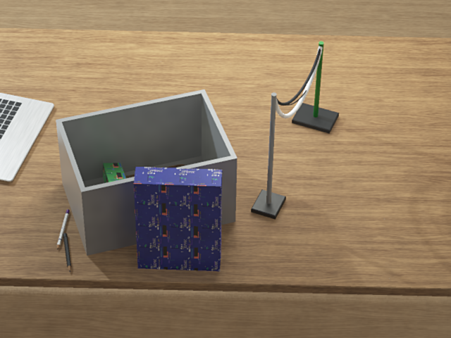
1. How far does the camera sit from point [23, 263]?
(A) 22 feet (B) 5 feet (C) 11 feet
C
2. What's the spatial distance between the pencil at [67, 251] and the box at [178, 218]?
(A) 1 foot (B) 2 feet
A
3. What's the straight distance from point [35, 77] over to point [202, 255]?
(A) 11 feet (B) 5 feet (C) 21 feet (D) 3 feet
D
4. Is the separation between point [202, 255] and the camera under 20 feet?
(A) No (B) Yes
B
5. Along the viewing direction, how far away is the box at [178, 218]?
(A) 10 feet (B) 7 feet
A
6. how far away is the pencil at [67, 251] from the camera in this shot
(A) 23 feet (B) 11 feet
B
